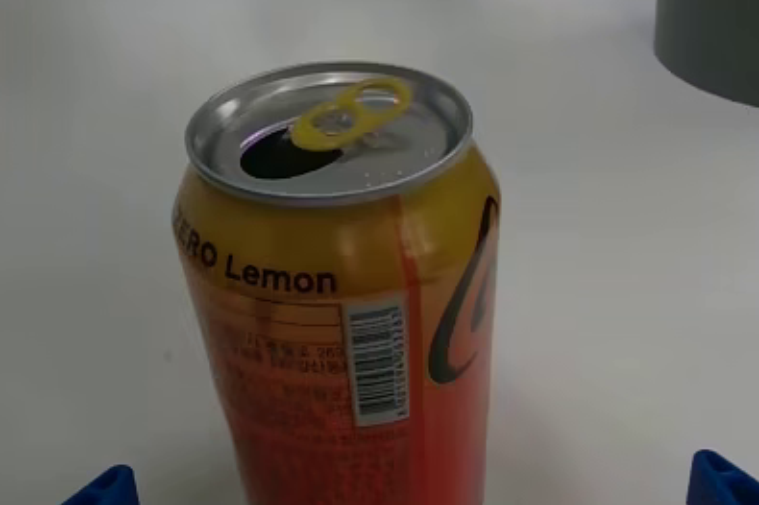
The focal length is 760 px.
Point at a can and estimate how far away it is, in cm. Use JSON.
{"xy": [339, 269], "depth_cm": 12.7}
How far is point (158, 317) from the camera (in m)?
0.281
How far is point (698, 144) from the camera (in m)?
0.386
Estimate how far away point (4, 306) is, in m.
0.286
